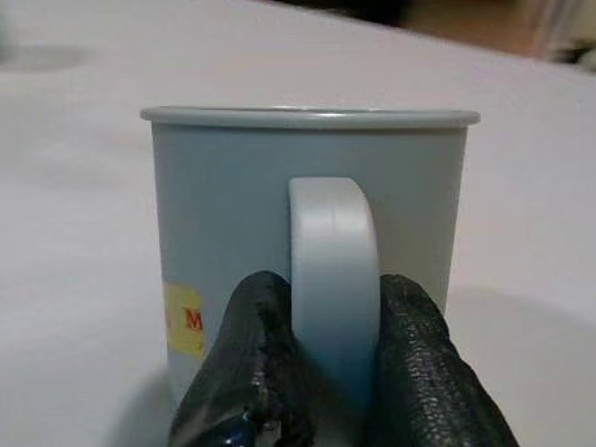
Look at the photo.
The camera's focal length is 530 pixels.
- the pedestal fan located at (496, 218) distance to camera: Not in view
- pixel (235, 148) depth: 11cm
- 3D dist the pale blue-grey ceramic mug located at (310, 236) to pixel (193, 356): 7cm
